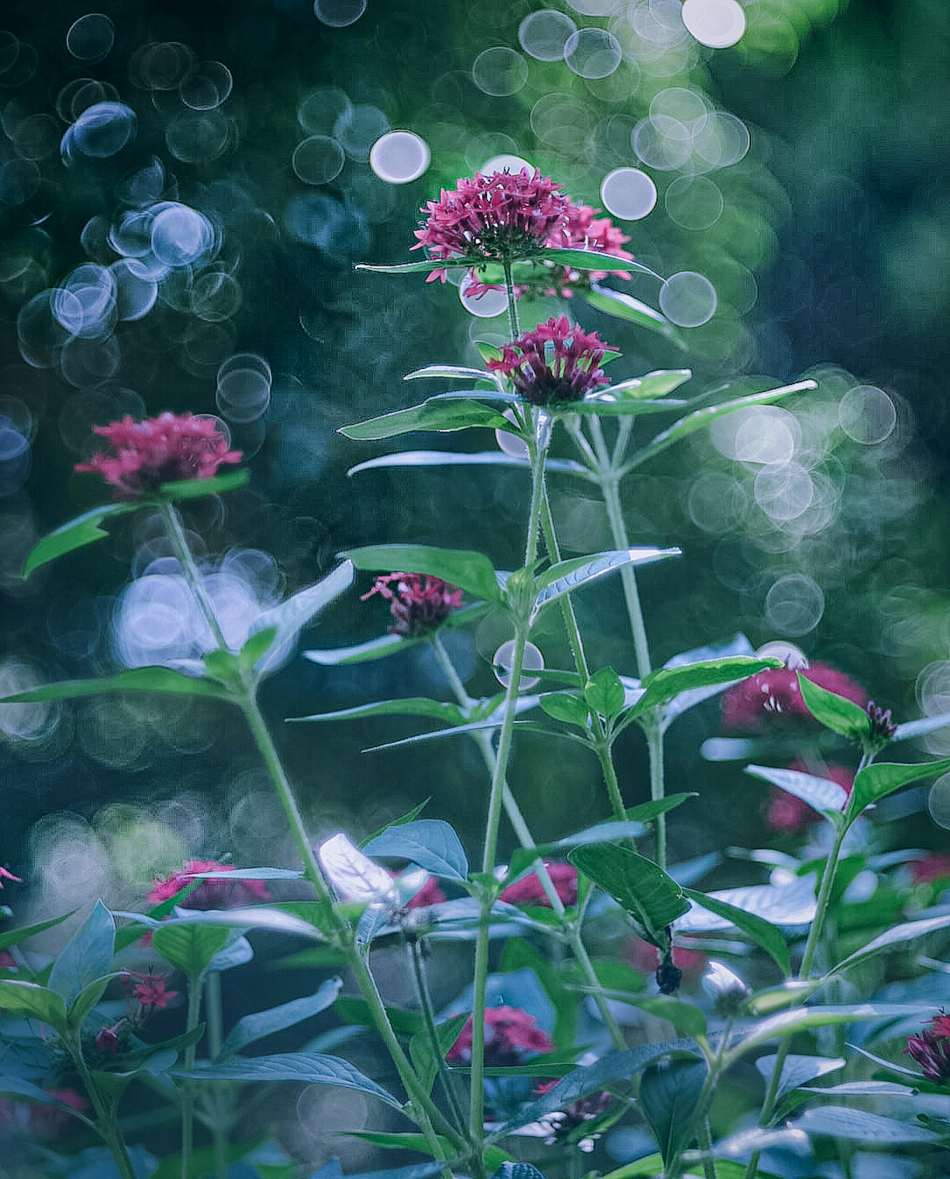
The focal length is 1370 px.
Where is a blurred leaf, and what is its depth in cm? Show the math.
Location: (290, 1073)
Endpoints: (177, 1071), (401, 1104)
Span in pixels = sqrt((401 - 177)**2 + (1104 - 1071)**2) = 226 px
Physical span ~ 8.2 cm
Distance from the camera = focal length * physical span / span in pixels = 1370 * 8.2 / 226 = 49.7 cm
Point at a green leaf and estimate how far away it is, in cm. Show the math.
Location: (711, 416)
Endpoints: (623, 468), (812, 381)
Span in pixels = sqrt((812 - 623)**2 + (468 - 381)**2) = 208 px
Physical span ~ 8.6 cm
Distance from the camera = focal length * physical span / span in pixels = 1370 * 8.6 / 208 = 56.6 cm
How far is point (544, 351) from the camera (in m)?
0.546
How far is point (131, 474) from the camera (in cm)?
50.5
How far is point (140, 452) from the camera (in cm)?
50.7
